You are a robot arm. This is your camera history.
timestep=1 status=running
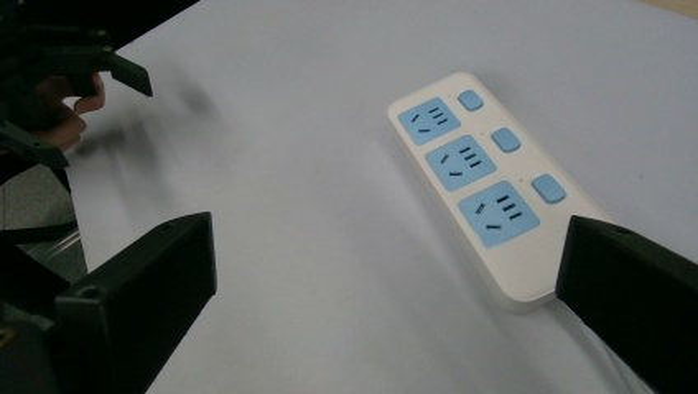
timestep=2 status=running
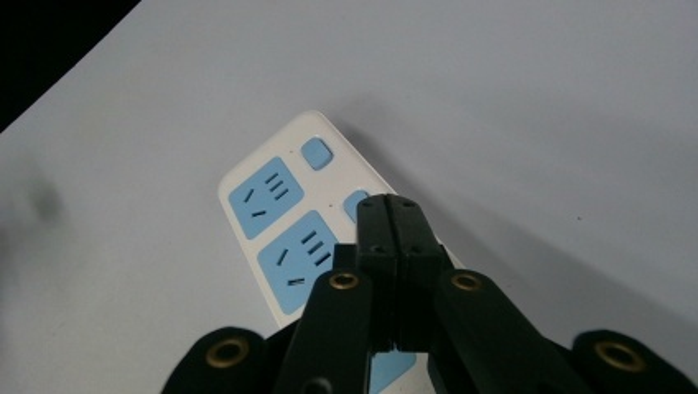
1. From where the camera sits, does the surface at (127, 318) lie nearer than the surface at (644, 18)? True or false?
false
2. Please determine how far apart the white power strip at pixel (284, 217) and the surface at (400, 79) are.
11.3 cm
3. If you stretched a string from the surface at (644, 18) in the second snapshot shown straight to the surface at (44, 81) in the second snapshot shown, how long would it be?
59.5 cm
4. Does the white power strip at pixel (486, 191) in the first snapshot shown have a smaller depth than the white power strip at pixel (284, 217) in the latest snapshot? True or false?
false
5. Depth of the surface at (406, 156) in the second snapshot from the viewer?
18.9 cm
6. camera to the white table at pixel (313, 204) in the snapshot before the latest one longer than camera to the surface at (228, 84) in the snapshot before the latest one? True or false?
false
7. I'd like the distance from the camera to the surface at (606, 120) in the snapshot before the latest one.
24.8 cm
